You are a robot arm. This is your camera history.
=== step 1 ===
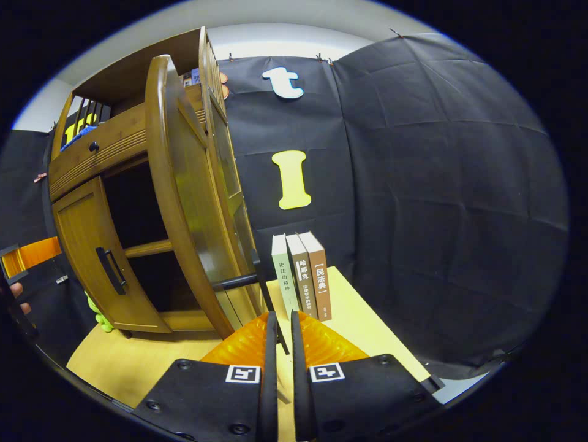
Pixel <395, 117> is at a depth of 27.9 in.
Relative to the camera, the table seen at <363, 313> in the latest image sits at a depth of 21.5 in.
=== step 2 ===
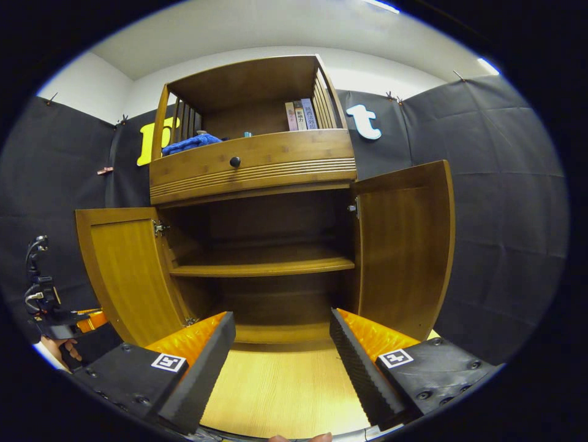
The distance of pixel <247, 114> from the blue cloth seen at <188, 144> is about 19.3 in.
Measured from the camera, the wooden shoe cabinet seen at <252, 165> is 17.6 in away.
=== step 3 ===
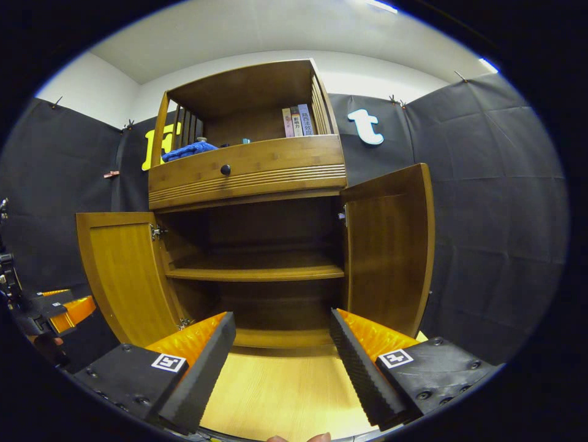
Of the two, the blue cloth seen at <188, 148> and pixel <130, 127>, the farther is pixel <130, 127>.
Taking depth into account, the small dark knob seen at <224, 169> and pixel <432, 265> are 18.2 in apart.
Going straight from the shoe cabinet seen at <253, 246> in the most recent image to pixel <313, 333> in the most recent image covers 19.9 in.
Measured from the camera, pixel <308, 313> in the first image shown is 21.9 in away.
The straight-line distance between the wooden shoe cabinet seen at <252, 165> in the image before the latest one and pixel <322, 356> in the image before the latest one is 28.0 in.
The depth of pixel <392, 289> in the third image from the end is 38.4 in.
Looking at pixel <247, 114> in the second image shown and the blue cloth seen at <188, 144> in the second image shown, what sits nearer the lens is the blue cloth seen at <188, 144> in the second image shown.
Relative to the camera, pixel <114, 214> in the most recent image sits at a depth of 12.4 in.
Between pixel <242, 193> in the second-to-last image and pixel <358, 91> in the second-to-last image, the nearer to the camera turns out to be pixel <242, 193> in the second-to-last image.
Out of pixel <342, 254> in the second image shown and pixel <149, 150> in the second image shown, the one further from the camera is pixel <149, 150> in the second image shown.
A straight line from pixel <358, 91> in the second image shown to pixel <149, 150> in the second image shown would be 55.2 in long.
